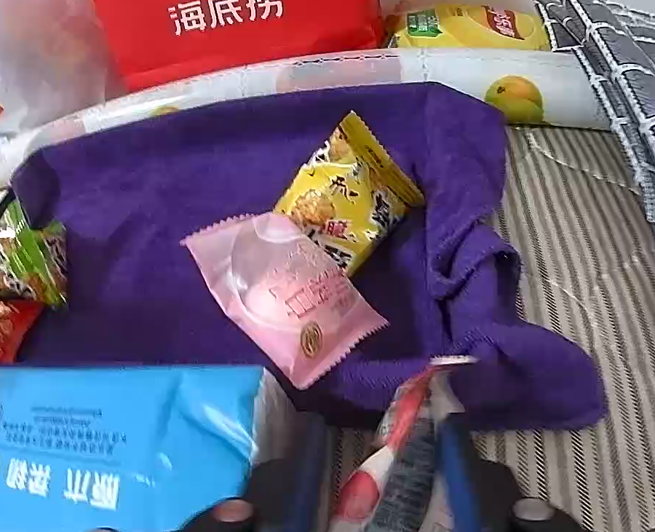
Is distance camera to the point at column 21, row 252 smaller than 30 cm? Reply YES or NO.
YES.
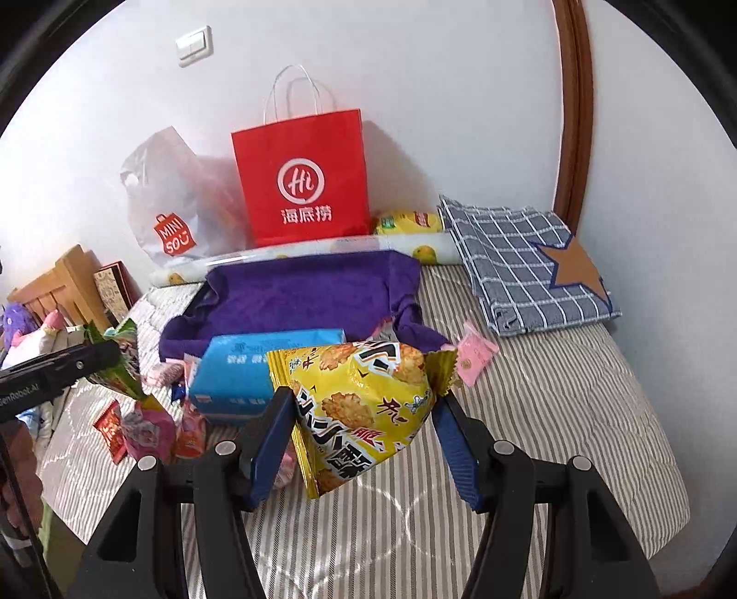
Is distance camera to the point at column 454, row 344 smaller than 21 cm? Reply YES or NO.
NO.
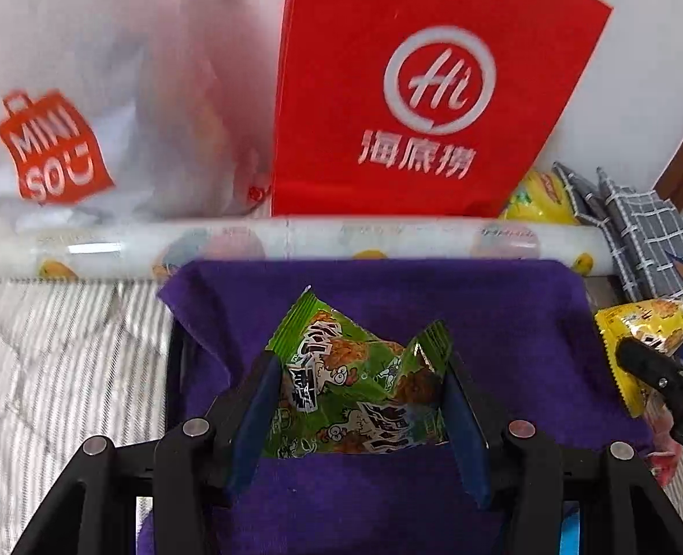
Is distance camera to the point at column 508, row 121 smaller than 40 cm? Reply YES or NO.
YES.
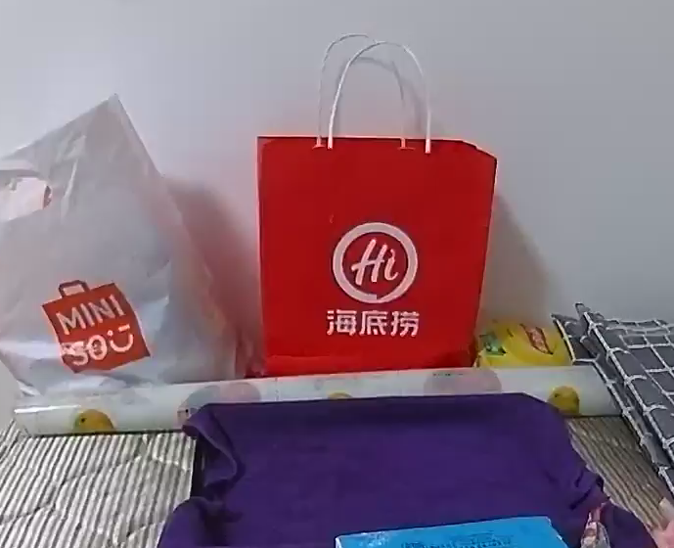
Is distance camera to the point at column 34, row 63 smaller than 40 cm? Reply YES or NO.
NO.
